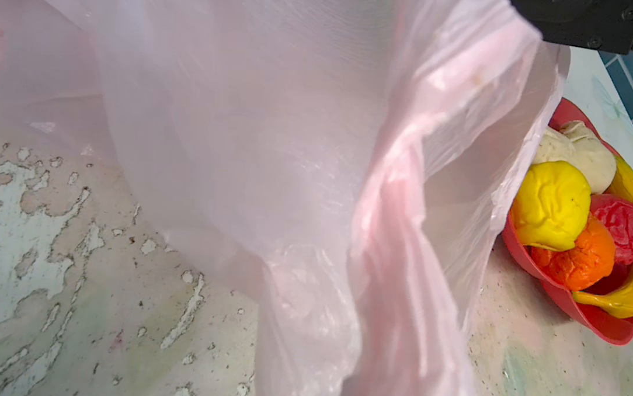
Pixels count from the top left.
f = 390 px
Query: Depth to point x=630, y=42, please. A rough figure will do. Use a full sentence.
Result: Point x=630, y=42 is at a depth of 15 centimeters.
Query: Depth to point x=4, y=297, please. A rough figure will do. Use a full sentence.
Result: Point x=4, y=297 is at a depth of 20 centimeters.
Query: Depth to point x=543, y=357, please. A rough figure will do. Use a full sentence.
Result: Point x=543, y=357 is at a depth of 31 centimeters.
